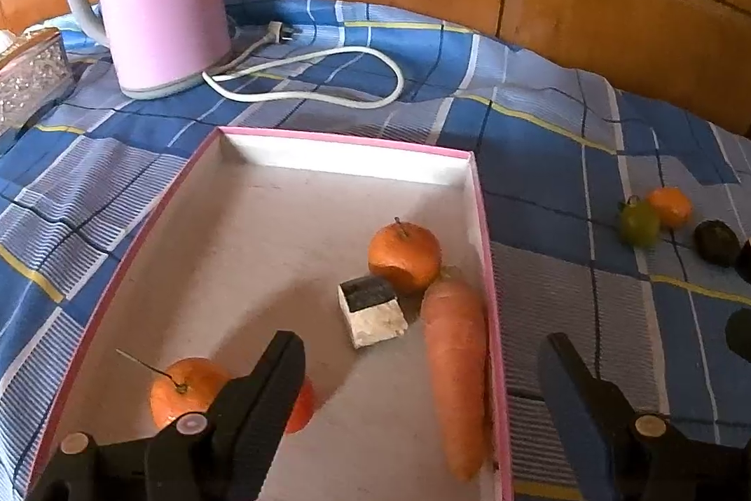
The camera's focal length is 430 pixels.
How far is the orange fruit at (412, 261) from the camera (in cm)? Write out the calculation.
True size ≈ 3.8 cm
Endpoints: (375, 233), (435, 278)
Size in pixels = √((435 - 375)² + (278 - 233)²) = 75 px
Depth = focal length × true size / size in pixels = 430 × 3.8 / 75 = 21.8 cm
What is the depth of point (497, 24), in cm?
47.8
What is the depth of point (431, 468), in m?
0.159
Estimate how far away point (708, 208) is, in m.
0.326
